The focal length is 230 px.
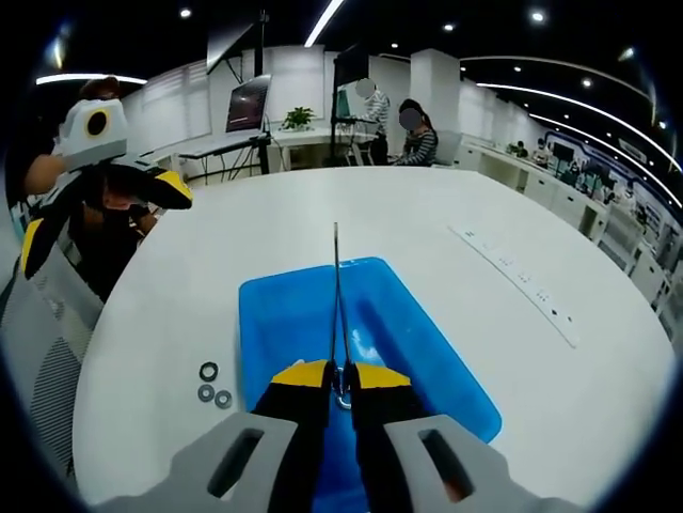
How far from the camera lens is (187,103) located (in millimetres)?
2641

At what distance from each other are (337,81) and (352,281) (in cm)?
195.8

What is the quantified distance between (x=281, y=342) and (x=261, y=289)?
5.1 centimetres

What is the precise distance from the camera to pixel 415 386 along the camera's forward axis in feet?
0.486

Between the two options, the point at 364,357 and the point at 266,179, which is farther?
the point at 266,179

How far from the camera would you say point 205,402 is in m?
0.126

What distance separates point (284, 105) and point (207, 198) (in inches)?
160.76

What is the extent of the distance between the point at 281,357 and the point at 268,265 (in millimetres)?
132

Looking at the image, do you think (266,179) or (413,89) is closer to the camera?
(266,179)

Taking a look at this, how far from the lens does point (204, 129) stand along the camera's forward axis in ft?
10.197

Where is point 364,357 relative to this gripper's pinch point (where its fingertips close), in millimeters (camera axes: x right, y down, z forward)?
(13, 17, 46)

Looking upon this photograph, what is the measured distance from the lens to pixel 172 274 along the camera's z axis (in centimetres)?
24.8

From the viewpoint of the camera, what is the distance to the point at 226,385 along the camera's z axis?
0.143 m

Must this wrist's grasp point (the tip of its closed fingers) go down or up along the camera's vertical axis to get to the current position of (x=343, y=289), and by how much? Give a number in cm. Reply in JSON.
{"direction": "up", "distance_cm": 3.7}

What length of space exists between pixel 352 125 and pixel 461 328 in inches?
83.67

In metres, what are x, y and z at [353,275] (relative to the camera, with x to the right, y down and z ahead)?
(0.009, 0.012, 0.196)

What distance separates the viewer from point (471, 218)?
16.04 inches

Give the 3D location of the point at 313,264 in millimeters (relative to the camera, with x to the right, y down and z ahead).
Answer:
(-37, 4, 274)

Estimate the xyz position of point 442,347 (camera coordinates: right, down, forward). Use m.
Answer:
(0.063, 0.055, 0.125)

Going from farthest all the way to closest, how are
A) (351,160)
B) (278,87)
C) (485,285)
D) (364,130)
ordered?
1. (278,87)
2. (351,160)
3. (364,130)
4. (485,285)

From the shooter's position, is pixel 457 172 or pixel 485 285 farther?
pixel 457 172

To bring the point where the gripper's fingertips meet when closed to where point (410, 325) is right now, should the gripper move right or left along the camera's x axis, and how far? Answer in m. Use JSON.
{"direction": "right", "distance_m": 0.045}

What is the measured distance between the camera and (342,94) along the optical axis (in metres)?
1.459

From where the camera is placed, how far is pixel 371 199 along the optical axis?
1.507 feet

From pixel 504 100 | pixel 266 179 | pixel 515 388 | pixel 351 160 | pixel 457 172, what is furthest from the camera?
pixel 504 100

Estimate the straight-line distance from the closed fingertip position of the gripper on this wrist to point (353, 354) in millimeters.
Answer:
51

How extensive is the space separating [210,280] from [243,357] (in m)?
0.168
